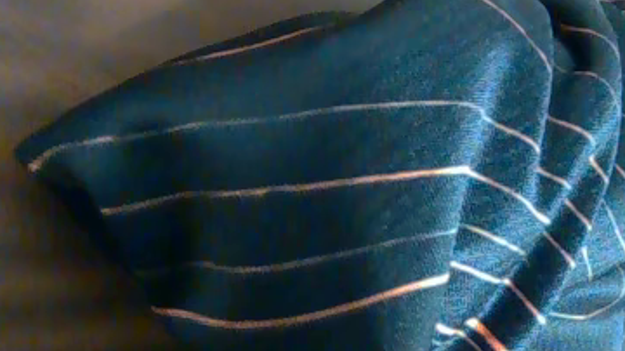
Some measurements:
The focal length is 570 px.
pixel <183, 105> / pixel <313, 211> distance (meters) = 0.022
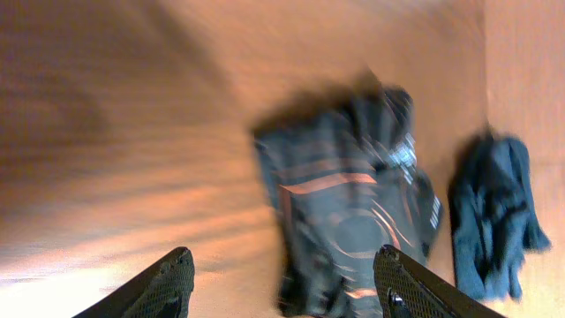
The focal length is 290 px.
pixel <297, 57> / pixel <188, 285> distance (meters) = 0.180
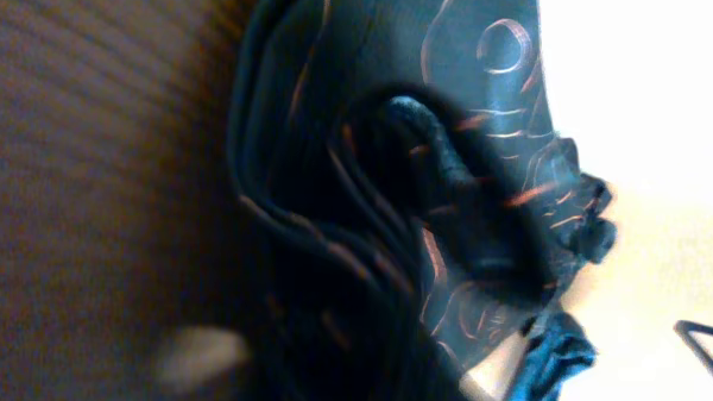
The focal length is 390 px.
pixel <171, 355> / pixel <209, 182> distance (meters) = 0.031
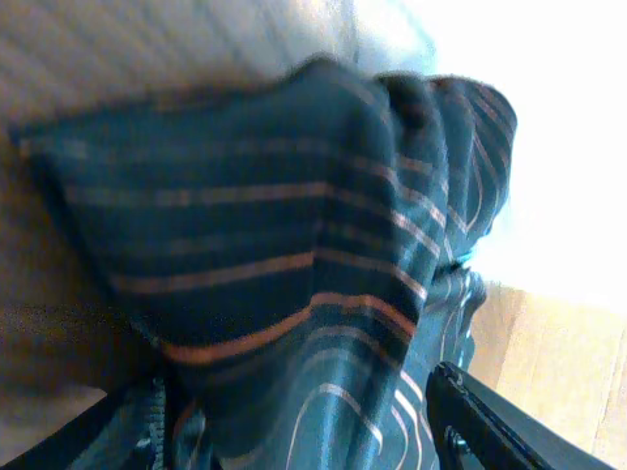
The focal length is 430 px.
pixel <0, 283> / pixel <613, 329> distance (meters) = 0.951
